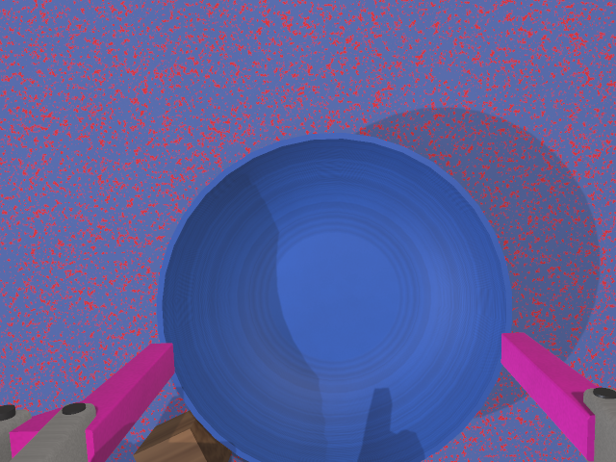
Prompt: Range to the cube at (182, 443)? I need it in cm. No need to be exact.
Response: Approximately 28 centimeters.

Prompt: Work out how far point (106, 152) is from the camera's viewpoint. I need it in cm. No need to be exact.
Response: Approximately 31 centimeters.

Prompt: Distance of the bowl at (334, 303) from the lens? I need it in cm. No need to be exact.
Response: Approximately 30 centimeters.

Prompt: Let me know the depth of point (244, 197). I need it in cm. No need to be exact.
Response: Approximately 28 centimeters.

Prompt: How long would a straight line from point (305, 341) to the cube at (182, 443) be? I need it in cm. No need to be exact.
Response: Approximately 9 centimeters.

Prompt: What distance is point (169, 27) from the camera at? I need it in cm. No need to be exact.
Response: Approximately 30 centimeters.

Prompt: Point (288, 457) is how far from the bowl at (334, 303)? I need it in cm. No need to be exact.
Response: Approximately 9 centimeters.

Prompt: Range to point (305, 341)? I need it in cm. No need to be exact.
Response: Approximately 30 centimeters.

